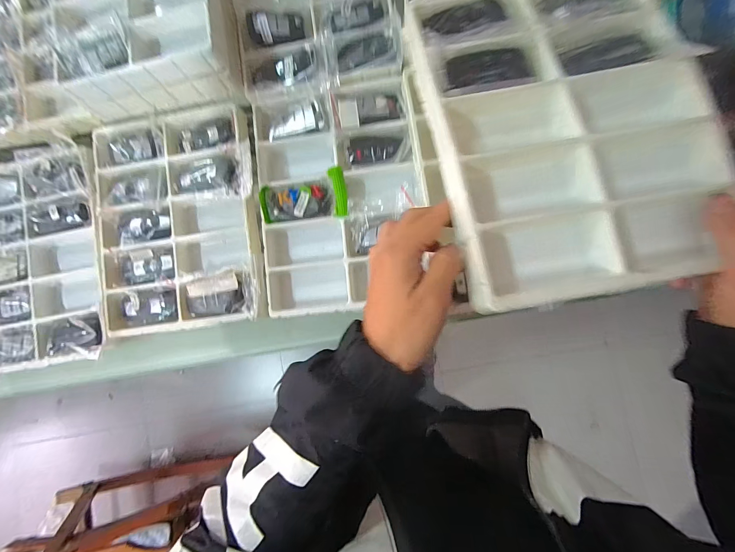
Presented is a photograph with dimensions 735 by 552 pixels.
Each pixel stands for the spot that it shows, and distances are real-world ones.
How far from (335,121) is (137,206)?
0.780 feet

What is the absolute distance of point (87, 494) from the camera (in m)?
1.106

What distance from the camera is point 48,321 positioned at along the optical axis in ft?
1.179

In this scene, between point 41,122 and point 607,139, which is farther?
point 41,122

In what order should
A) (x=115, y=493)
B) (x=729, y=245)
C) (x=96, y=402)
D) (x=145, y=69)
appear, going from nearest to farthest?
(x=729, y=245) → (x=145, y=69) → (x=115, y=493) → (x=96, y=402)

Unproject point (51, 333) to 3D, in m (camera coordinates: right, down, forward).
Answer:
(-0.355, 0.065, 0.357)

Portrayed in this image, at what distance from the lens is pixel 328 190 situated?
1.100ft

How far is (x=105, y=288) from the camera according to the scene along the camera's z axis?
0.353 m

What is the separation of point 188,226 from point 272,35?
0.232 meters

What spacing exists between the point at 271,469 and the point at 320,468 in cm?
3.5

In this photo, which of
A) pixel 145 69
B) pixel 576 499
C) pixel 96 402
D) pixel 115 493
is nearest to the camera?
pixel 576 499

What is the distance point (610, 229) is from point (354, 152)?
0.794 ft

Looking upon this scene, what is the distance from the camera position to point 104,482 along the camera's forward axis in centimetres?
119.5

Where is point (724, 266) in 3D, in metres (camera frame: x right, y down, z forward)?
(0.218, -0.006, 0.194)

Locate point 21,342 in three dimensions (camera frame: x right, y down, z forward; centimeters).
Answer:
(-39.3, 7.6, 36.1)

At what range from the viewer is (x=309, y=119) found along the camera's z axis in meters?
0.341

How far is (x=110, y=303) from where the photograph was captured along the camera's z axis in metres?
0.353

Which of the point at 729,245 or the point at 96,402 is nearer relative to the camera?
the point at 729,245

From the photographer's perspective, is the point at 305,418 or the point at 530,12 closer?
the point at 305,418

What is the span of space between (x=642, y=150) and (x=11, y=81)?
0.650 meters

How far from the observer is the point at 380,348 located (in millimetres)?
194

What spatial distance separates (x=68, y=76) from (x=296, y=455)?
42.6 cm

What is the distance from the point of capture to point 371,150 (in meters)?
0.340
